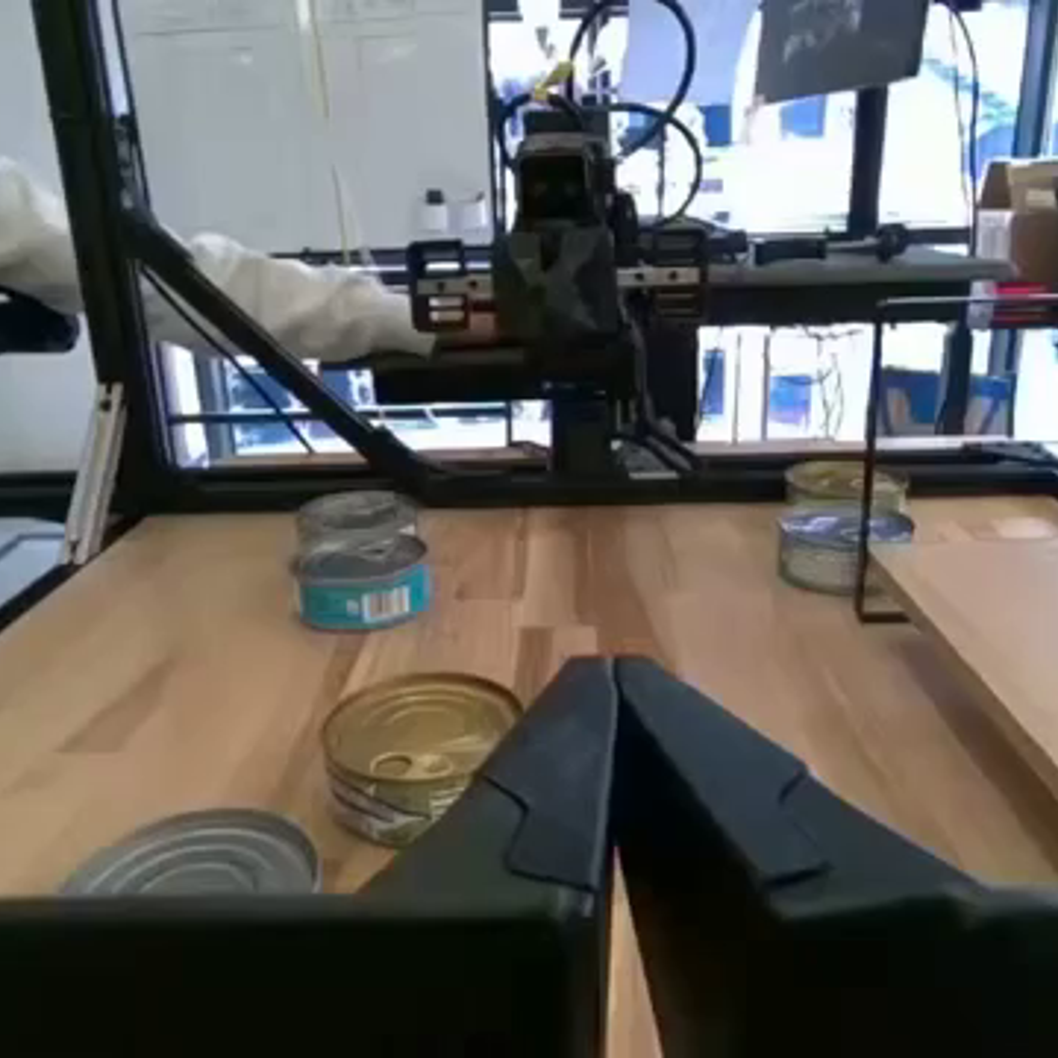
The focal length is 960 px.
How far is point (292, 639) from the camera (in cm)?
54.9
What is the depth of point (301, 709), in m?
0.47
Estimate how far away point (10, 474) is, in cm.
84.5
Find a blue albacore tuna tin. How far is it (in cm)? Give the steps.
Location: (365, 583)
Opposite edges: (301, 595), (429, 576)
Size in the image = √((429 - 301)² + (595 - 576)²) = 129 px
Actual size ≈ 7.6 cm
Depth = focal length × actual size / size in the image = 960 × 7.6 / 129 = 56.6 cm
